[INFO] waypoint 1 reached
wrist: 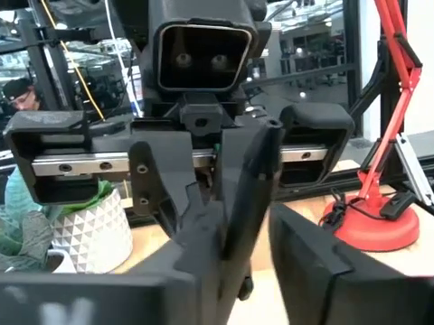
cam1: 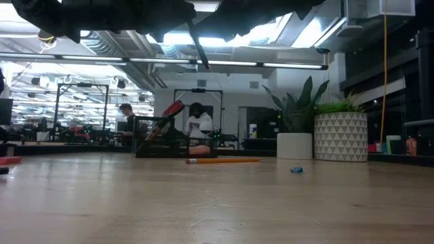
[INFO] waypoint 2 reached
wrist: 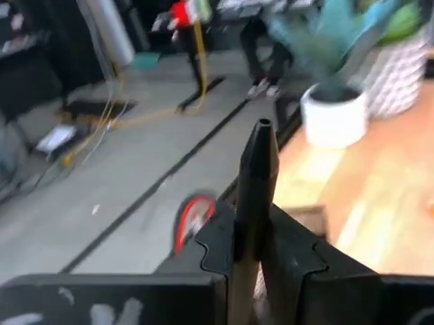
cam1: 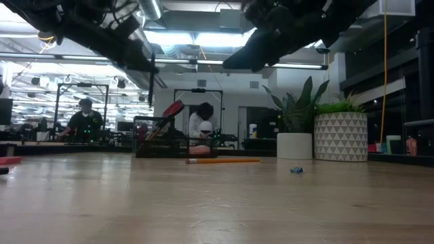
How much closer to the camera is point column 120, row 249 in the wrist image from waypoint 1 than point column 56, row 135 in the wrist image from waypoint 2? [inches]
100.8 in.
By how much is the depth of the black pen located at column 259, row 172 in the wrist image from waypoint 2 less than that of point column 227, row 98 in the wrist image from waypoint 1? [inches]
4.4 in.
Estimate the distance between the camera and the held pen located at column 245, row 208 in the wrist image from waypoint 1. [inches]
About 3.4 in.
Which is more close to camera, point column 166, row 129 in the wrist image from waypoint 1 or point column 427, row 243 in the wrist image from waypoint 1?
Point column 166, row 129 in the wrist image from waypoint 1.
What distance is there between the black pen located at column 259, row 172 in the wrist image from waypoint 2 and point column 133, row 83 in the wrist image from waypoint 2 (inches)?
About 178.5 in.
